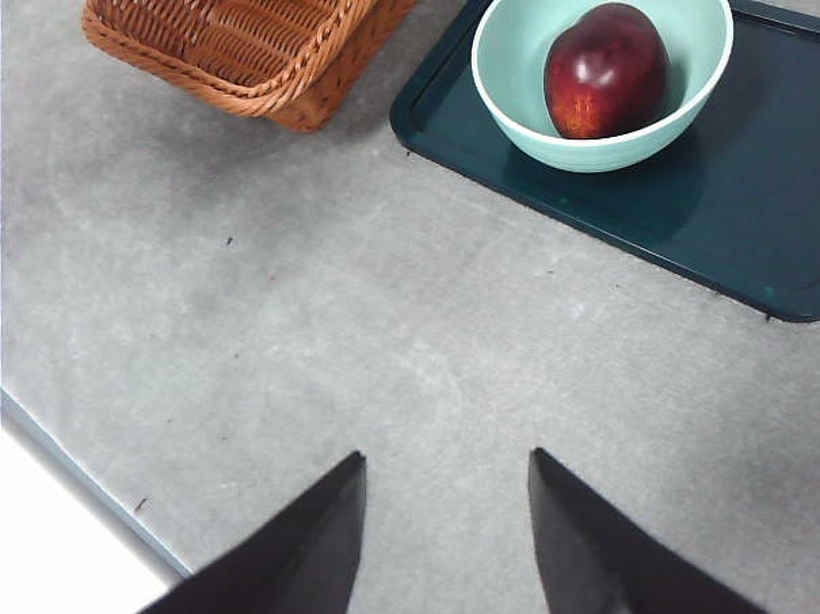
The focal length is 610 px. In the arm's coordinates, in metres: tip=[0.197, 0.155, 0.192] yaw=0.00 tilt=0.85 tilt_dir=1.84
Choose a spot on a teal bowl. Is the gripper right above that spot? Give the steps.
Teal bowl: at (517, 33)
Going straight down, the gripper lands at: (553, 548)
Gap right in the picture ≈ 0.003 m
Gap up in the picture ≈ 0.253 m
Picture right, in the arm's axes = (cos(yaw), sin(yaw)) = (cos(0.00), sin(0.00)) = (1.000, 0.000)
Picture up, in the arm's axes = (-sin(yaw), cos(yaw)) = (0.000, 1.000)
Move = gap right × picture right + gap up × picture up = 0.003 × (1.000, 0.000) + 0.253 × (0.000, 1.000) = (0.003, 0.253) m
Target = tip + move = (0.197, 0.155) + (0.003, 0.253) = (0.200, 0.408) m
Distance to move = √(0.003² + 0.253²) = 0.253 m
Lined up (within 0.02 m)? 0.253 ≥ 0.02, so no
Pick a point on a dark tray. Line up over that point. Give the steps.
Dark tray: at (751, 206)
Going straight down, the gripper lands at: (553, 548)
Gap right in the picture ≈ 0.107 m
Gap up in the picture ≈ 0.156 m
Picture right, in the arm's axes = (cos(yaw), sin(yaw)) = (cos(0.00), sin(0.00)) = (1.000, 0.000)
Picture up, in the arm's axes = (-sin(yaw), cos(yaw)) = (0.000, 1.000)
Move = gap right × picture right + gap up × picture up = 0.107 × (1.000, 0.000) + 0.156 × (0.000, 1.000) = (0.107, 0.156) m
Target = tip + move = (0.197, 0.155) + (0.107, 0.156) = (0.304, 0.311) m
Distance to move = √(0.107² + 0.156²) = 0.189 m
Already lined up (within 0.02 m)? 0.189 ≥ 0.02, so no
